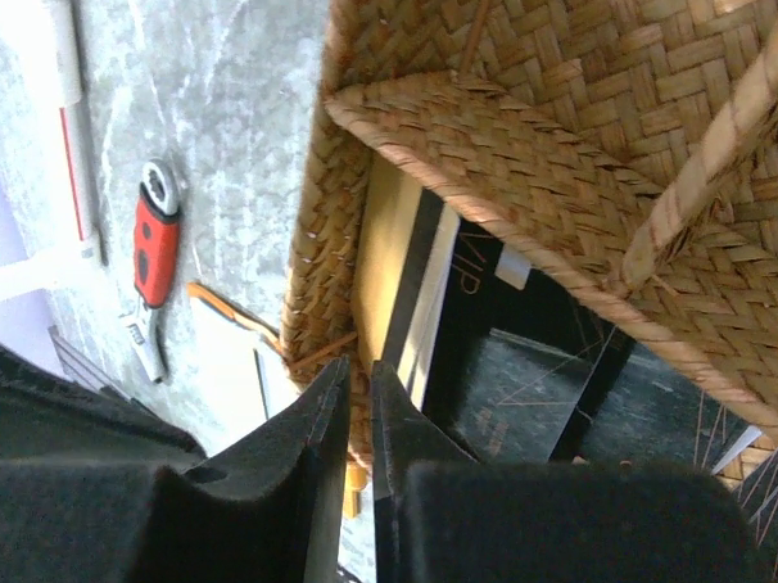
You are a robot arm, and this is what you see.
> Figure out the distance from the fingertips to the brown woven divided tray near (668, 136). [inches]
3.9
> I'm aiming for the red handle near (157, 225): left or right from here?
left
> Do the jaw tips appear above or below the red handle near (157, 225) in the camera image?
below
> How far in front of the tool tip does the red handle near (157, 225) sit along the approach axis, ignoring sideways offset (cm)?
18.2
